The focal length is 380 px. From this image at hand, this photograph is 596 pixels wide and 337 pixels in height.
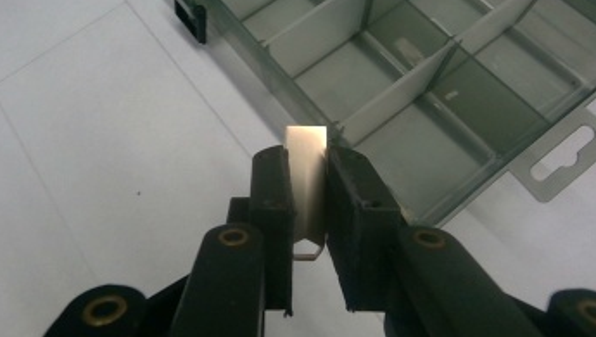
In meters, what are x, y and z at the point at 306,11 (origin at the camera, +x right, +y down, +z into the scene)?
(0.005, -0.089, 0.211)

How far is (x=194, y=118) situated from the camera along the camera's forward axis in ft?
0.628

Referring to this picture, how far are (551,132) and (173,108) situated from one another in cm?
16.9

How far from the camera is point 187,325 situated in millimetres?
50

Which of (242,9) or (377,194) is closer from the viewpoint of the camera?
(377,194)

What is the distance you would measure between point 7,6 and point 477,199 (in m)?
0.288

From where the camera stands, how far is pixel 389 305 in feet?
0.250

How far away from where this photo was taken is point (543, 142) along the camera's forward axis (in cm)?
14.8

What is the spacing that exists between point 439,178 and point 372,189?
0.110 m

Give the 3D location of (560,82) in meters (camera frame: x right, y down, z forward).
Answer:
(0.130, -0.043, 0.195)

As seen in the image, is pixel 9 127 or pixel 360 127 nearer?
pixel 360 127

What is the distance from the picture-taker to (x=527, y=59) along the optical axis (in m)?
0.199

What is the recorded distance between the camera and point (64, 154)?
0.187m

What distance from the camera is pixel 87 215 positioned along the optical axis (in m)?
0.177

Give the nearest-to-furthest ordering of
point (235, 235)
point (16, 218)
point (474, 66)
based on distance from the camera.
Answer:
1. point (235, 235)
2. point (474, 66)
3. point (16, 218)

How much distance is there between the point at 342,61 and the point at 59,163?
157 millimetres

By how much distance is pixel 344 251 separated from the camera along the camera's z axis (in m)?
0.083

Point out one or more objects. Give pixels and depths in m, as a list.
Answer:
- black latch (190, 11): 0.182 m
